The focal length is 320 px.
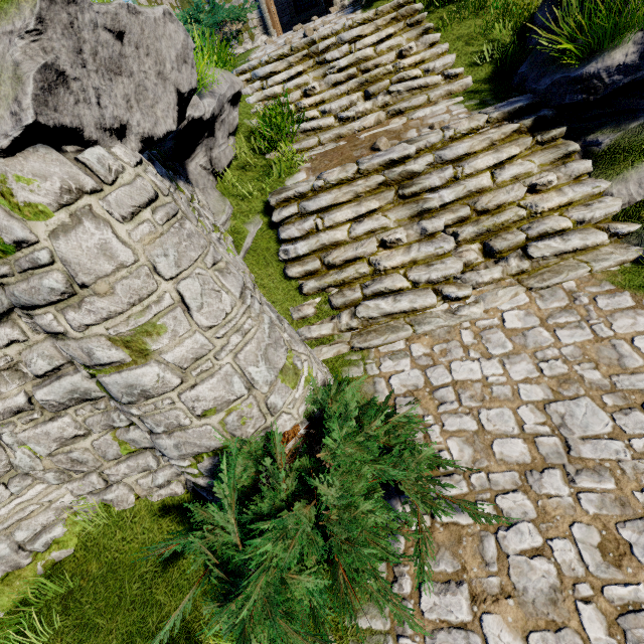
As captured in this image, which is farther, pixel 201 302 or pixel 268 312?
pixel 268 312

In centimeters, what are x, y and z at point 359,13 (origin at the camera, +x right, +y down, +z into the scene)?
(95, -778, 812)

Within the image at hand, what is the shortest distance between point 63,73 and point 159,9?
1.55 meters

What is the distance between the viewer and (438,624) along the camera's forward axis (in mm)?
2473

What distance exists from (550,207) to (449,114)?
9.04ft

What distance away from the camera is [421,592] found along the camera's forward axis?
2633 millimetres

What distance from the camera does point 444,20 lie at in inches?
285

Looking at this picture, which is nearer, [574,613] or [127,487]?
[574,613]

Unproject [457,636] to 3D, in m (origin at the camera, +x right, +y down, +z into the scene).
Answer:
(1.01, 2.35, 2.40)

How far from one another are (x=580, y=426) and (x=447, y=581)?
201 centimetres

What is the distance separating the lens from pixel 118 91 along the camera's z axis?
9.02 feet

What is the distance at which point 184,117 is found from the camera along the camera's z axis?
12.6 ft

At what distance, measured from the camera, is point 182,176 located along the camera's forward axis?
4.99 meters

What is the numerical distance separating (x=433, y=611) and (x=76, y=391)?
355cm

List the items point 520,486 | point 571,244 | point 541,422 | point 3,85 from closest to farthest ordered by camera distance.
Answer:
1. point 3,85
2. point 520,486
3. point 541,422
4. point 571,244

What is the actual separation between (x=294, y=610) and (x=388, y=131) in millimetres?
7080

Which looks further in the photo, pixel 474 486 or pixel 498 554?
pixel 474 486

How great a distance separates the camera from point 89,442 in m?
3.28

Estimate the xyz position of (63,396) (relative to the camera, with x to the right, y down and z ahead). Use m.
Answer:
(-2.37, 0.69, 2.95)

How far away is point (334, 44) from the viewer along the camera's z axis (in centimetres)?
741

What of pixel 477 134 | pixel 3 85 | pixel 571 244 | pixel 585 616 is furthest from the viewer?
pixel 477 134

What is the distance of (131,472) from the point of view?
138 inches

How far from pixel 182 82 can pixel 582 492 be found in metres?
5.61
